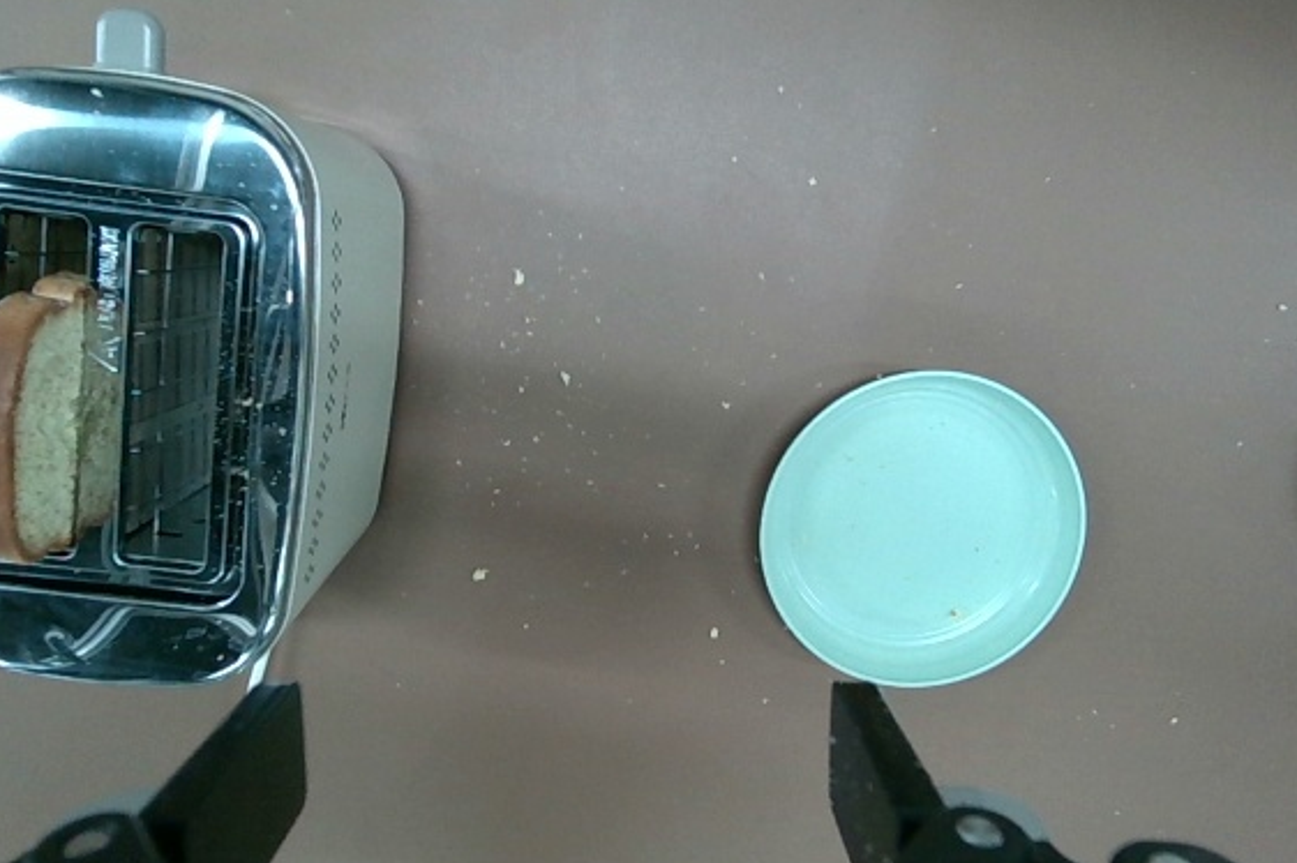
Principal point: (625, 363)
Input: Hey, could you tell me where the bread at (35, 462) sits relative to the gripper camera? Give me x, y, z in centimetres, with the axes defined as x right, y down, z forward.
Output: (-21.1, 3.6, 31.7)
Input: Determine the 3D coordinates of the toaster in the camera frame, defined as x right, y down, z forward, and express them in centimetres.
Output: (-15.1, -5.2, 34.1)
